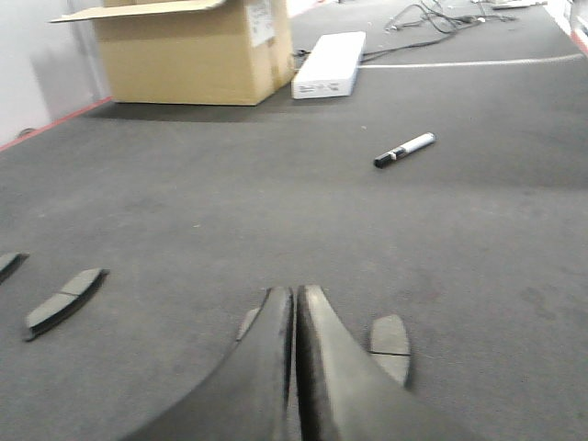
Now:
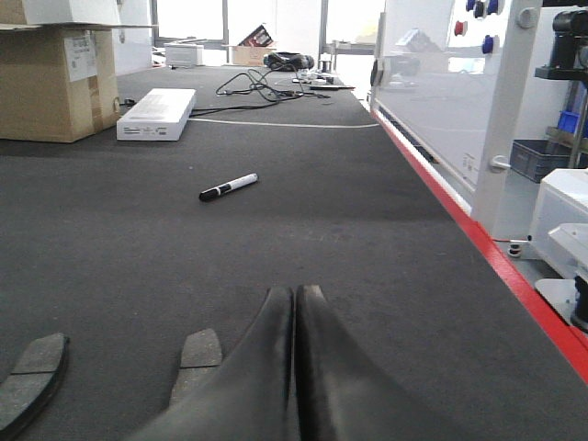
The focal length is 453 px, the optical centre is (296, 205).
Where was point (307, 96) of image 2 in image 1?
[489, 21]
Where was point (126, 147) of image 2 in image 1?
[302, 106]
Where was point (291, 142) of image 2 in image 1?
[471, 88]
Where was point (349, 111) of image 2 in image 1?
[542, 37]
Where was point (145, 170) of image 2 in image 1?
[322, 132]
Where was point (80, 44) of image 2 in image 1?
[259, 8]
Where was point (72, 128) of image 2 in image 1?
[255, 91]
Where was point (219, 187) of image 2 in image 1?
[393, 152]
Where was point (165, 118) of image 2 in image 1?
[337, 72]
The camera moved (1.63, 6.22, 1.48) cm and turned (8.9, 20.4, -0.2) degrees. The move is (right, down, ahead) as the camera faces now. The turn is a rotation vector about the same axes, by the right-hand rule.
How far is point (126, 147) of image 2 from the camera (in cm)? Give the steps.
Same point in image 1: (302, 106)
Lens distortion: small
With the camera's turn undone = (302, 106) rotated by (-8.9, -20.4, 0.2) degrees = (136, 175)
Parallax in y = 175 - 147 = 28 px
Pixels from centre = 175 - 205 = -30 px
Depth = (focal length * move down - pixels from centre * move ahead) / parallax = (453 * 6.22 - (-30) * 1.48) / 28 = (2817.66 - (-44.4)) / 28 = 2862.06 / 28 = 102.2 cm
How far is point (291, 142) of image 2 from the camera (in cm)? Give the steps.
Same point in image 1: (471, 88)
Lens distortion: small
With the camera's turn undone = (471, 88) rotated by (-8.9, -20.4, 0.2) degrees = (300, 167)
Parallax in y = 167 - 142 = 25 px
Pixels from centre = 167 - 205 = -38 px
Depth = (focal length * move down - pixels from centre * move ahead) / parallax = (453 * 6.22 - (-38) * 1.48) / 25 = (2817.66 - (-56.24)) / 25 = 2873.9 / 25 = 115.0 cm
